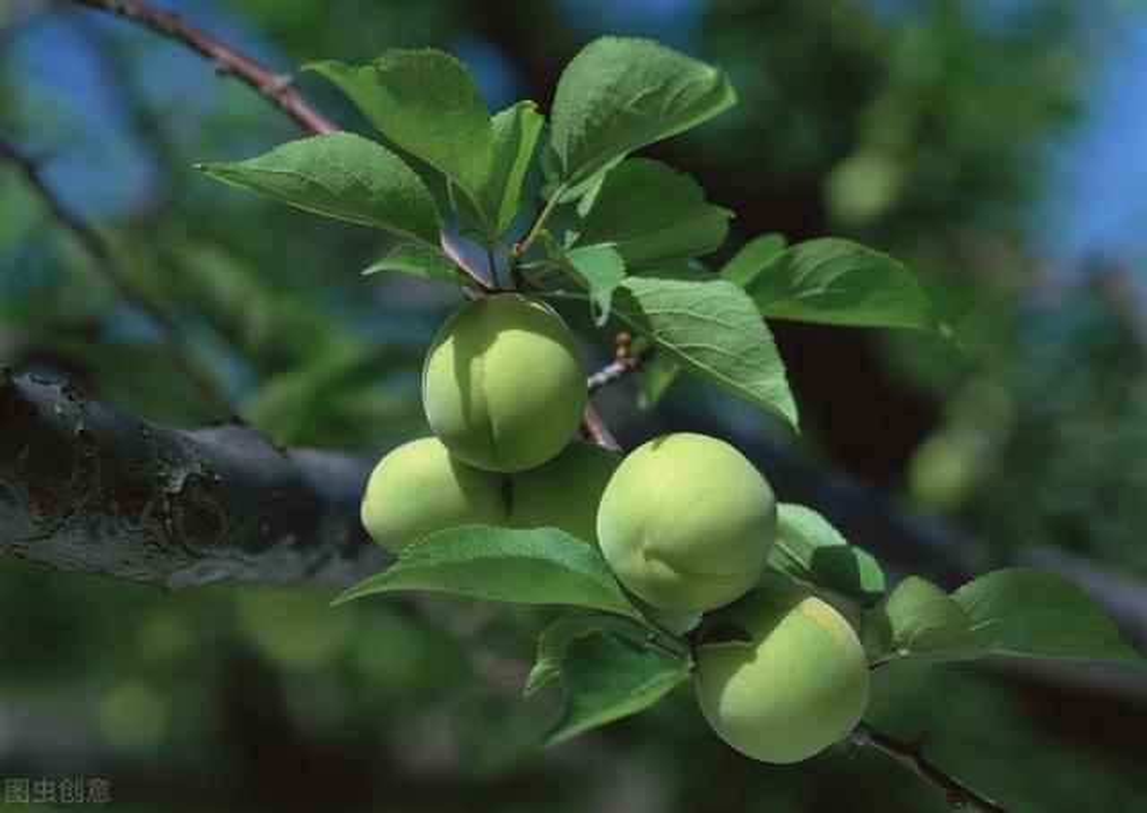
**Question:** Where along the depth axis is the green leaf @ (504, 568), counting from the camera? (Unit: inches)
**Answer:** The camera is 13.5 in from the green leaf @ (504, 568).

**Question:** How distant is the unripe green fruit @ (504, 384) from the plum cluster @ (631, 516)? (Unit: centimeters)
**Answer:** 3.8 cm

